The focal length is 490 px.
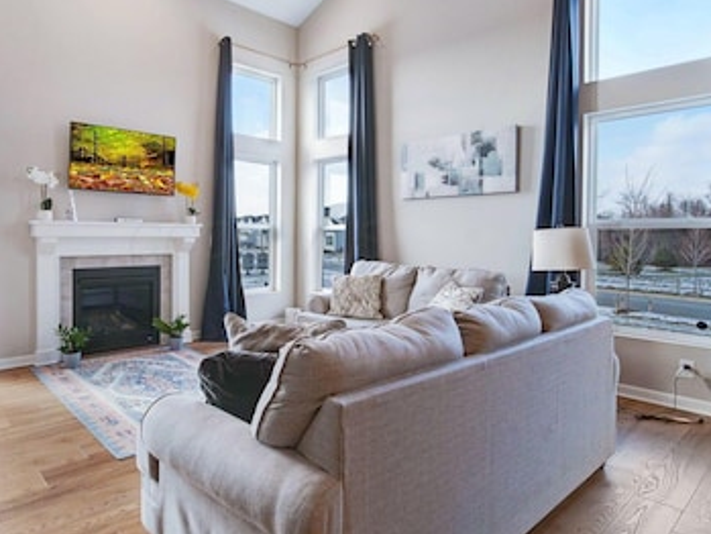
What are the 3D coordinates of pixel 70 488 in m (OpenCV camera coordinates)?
(-1.39, 1.07, 2.21)

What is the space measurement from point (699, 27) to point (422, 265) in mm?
2738

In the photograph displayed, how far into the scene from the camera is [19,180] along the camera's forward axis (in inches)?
151

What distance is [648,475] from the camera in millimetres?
2958

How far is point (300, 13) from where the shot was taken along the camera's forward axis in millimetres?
5949

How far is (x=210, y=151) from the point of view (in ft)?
17.5

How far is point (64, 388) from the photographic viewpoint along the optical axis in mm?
3483

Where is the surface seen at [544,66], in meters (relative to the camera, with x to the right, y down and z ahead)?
(1.51, -1.72, 4.49)

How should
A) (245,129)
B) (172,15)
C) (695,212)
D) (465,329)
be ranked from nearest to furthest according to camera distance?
(465,329)
(695,212)
(172,15)
(245,129)

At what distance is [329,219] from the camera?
614 cm

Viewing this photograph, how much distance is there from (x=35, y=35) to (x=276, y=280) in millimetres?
3763

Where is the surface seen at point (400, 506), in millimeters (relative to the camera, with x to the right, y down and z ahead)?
(98, 658, 1464)

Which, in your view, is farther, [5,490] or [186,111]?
[186,111]

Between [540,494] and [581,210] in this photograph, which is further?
[581,210]

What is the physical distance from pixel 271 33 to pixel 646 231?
4.41m

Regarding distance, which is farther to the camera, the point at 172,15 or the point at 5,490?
the point at 172,15

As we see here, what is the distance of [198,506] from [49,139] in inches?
152

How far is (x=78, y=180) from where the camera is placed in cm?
415

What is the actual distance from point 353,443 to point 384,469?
16cm

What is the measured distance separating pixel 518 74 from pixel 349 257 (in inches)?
94.4

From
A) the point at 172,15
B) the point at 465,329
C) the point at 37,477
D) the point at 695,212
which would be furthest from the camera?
the point at 172,15

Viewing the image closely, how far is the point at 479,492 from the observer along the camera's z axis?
1.82 meters

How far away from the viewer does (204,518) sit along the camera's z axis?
157cm
